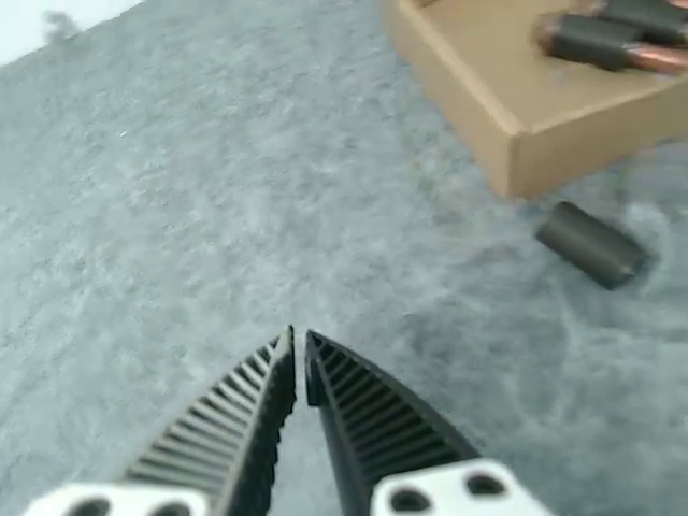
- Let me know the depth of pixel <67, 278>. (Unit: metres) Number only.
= 0.230
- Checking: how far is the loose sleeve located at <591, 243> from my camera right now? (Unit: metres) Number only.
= 0.165
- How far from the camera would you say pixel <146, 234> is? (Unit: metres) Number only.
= 0.227
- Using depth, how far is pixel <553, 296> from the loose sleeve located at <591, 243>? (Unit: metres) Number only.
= 0.022
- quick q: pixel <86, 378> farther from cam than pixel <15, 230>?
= no
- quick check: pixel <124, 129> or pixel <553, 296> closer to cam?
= pixel <553, 296>
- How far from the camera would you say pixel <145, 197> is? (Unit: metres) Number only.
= 0.237
